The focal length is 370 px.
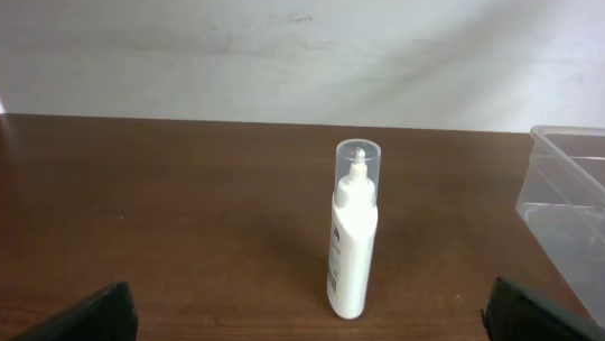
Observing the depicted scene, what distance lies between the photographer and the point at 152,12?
0.548 m

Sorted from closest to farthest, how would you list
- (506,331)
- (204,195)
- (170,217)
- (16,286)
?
(506,331), (16,286), (170,217), (204,195)

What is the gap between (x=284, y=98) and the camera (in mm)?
604

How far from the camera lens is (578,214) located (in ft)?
0.988

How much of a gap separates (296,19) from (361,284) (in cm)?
41.6

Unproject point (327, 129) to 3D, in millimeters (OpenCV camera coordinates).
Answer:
(43, -68, 608)

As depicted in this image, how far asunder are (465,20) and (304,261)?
433 mm

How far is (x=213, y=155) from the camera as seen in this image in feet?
1.716

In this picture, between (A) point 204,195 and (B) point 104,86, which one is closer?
(A) point 204,195

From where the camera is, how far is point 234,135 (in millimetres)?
584

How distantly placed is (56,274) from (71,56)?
0.409m

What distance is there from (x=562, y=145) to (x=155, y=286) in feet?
1.393

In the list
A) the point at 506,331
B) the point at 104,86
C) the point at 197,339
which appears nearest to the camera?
the point at 506,331

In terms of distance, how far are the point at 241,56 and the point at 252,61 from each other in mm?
18

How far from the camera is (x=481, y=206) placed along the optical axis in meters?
0.421

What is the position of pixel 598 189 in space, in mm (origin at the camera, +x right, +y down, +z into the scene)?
(235, 15, 277)

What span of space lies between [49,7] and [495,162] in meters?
0.701

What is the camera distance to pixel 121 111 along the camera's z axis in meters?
0.632

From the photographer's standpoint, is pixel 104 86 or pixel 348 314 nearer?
pixel 348 314

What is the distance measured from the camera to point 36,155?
1.695ft

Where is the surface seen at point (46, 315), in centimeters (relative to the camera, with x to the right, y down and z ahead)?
(-20.0, 11.4, 28.9)

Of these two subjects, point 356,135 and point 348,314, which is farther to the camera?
point 356,135

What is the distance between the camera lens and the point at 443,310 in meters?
0.296
